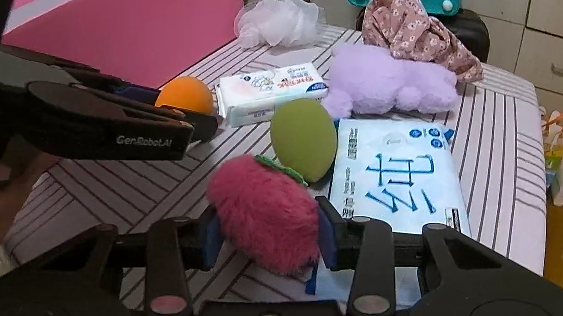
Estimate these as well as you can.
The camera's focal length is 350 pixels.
Input: Judging from the image, how far is the sponge at (302,130) from the plush toy at (367,80)?
Output: Roughly 7.2 cm.
Input: will need to grip the sponge at (302,130), how wide is it
Output: 3.8 cm or so.
Input: Tell me: the plush toy at (367,80) or the sponge at (302,130), which is nearer the camera?
Output: The sponge is the nearer one.
